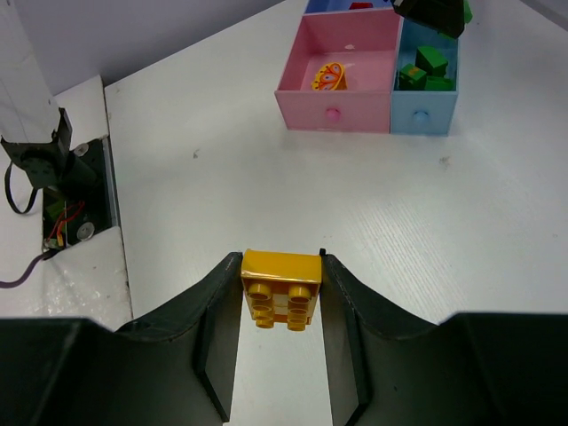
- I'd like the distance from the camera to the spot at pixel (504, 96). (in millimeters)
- roughly 458 mm
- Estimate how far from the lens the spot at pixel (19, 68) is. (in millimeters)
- roughly 354 mm
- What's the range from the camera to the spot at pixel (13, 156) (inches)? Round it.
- roughly 17 in
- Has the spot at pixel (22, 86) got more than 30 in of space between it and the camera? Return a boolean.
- false
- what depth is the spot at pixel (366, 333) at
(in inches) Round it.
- roughly 3 in
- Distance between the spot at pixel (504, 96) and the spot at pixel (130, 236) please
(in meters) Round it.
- roughly 0.55 m
